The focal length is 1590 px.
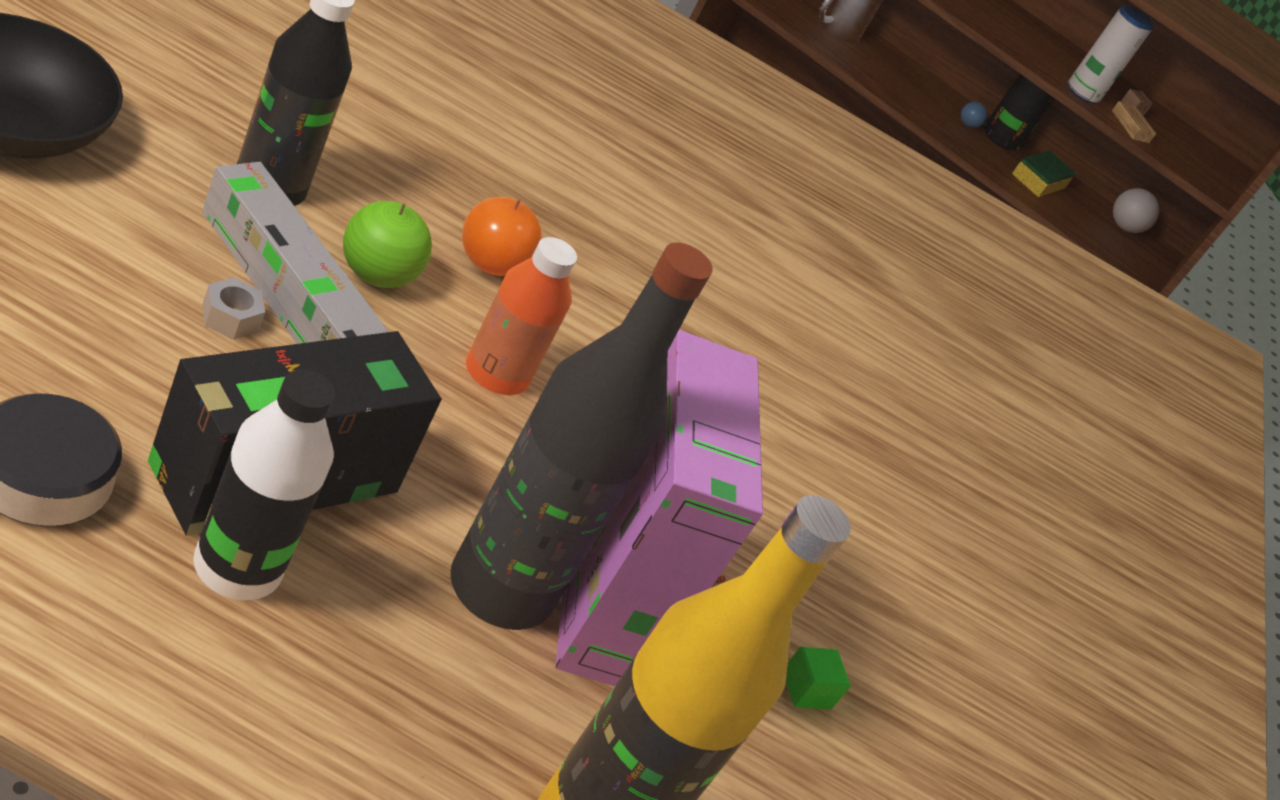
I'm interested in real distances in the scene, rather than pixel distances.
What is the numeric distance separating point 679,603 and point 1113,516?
71.3 centimetres

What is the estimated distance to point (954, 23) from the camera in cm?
227.8

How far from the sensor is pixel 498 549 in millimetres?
1016

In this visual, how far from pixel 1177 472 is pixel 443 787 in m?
0.887

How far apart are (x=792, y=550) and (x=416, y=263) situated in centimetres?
53.0

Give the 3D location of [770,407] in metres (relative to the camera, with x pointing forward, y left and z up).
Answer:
(1.347, -0.111, -0.006)

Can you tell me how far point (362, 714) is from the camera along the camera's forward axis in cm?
96.2

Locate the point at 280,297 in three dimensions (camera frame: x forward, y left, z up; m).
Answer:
(1.165, 0.264, 0.075)

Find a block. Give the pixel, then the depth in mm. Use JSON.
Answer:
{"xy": [816, 678], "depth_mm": 1098}

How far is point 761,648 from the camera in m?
0.821

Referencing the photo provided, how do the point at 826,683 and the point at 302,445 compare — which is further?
the point at 826,683

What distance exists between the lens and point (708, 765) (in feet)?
2.846

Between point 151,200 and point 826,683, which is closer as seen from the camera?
point 826,683

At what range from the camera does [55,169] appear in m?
1.187

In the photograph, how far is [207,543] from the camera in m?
0.967

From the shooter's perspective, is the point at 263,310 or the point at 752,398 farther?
the point at 263,310

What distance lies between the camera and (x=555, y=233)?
1.394 metres

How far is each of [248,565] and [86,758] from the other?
149mm

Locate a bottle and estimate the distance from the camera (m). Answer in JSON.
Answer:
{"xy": [300, 97], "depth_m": 1.193}
